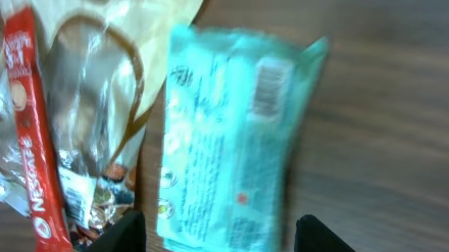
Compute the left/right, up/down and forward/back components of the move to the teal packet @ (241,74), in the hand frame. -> right by 0.8cm; up by 1.8cm; forward by 8.4cm
